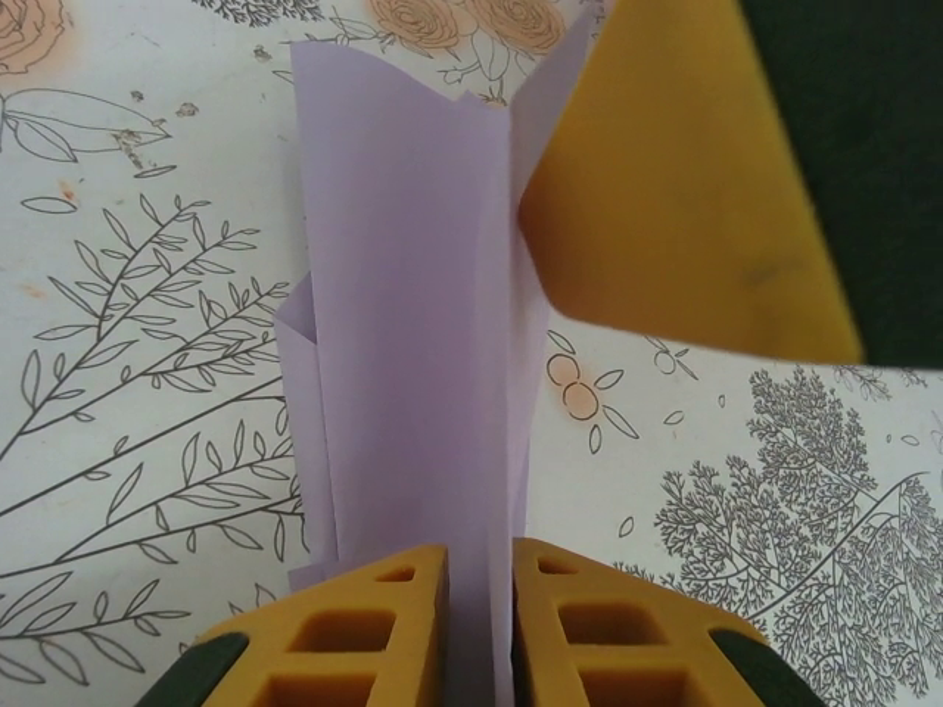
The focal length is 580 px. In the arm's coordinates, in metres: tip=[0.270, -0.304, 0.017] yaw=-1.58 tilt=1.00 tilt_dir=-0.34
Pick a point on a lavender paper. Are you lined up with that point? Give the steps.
Lavender paper: at (410, 426)
Going straight down, the gripper lands at: (469, 571)
Gap right in the picture ~ -0.010 m
Gap up in the picture ~ 0.026 m
Picture right, in the arm's axes = (cos(yaw), sin(yaw)) = (cos(-1.58), sin(-1.58)) = (-0.009, -1.000)
Picture up, in the arm's axes = (-sin(yaw), cos(yaw)) = (1.000, -0.009)
Move = gap right * picture right + gap up * picture up = -0.010 * (-0.009, -1.000) + 0.026 * (1.000, -0.009) = (0.026, 0.010) m
New position = tip + move = (0.270, -0.304) + (0.026, 0.010) = (0.296, -0.294) m
Distance to move = sqrt(0.026**2 + 0.010**2) = 0.028 m
Lined up (within 0.02 m)? 0.028 >= 0.02, so no
